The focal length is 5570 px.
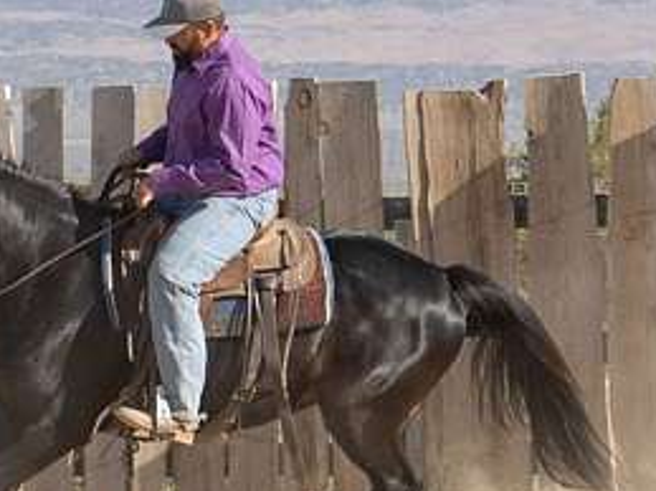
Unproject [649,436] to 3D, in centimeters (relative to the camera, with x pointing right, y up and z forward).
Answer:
(139, -82, 2404)

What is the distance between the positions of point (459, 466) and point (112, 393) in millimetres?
4455

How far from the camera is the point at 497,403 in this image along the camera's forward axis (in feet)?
72.2

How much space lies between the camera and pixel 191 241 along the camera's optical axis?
20.0 metres

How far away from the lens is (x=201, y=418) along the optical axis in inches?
804

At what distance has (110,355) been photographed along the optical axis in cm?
2027

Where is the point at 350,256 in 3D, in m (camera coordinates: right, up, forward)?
(0.09, -0.04, 21.12)

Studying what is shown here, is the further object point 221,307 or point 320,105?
point 320,105

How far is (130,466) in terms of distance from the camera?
978 inches

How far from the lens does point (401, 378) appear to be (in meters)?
20.9

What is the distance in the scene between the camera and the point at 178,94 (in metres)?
20.1

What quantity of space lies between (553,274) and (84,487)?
2406 mm

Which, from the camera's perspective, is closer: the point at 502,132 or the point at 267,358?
the point at 267,358

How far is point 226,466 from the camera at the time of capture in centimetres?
2478

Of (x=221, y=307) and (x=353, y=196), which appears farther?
(x=353, y=196)

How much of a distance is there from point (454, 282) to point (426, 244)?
120 inches

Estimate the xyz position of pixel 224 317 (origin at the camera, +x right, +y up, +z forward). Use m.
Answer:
(-0.38, -0.27, 20.51)

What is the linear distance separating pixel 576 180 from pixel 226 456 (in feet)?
6.84

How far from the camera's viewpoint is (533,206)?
24.2 meters

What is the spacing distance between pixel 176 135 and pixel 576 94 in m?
4.14

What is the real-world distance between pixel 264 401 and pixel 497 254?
11.9 feet
